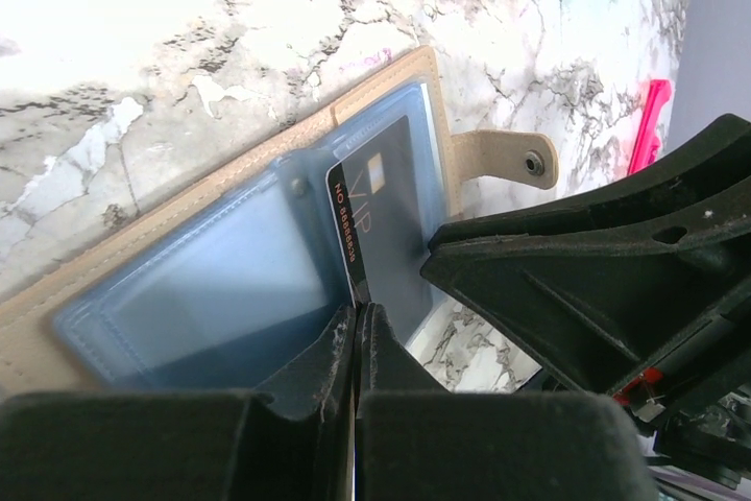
Taking the silvery grey credit card at (371, 180) as the fixed target, in which direction, right or left, must the card holder at (16, 349) travel within the frame? Answer in JSON.
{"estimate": "right"}

The card holder at (16, 349) is fixed. To meet it, should the silvery grey credit card at (371, 180) go farther from the camera or closer to the camera? Reply with one of those two words. Answer in JSON.
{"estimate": "closer"}

If the robot picked up the card holder at (16, 349), which way would it have to carry it in the image to reach the silvery grey credit card at (371, 180), down or up? Answer in JSON.
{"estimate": "up"}

